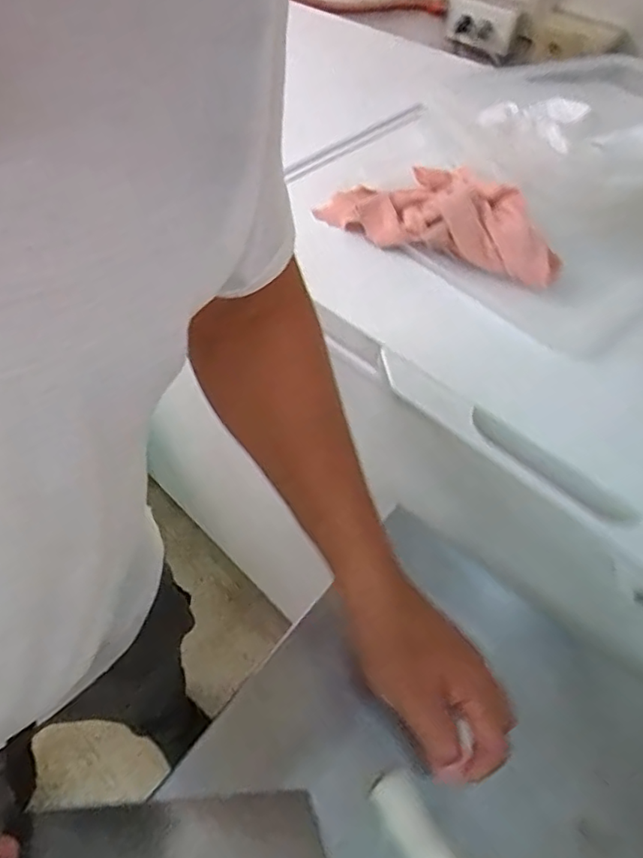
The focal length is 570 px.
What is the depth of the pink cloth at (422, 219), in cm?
59.6
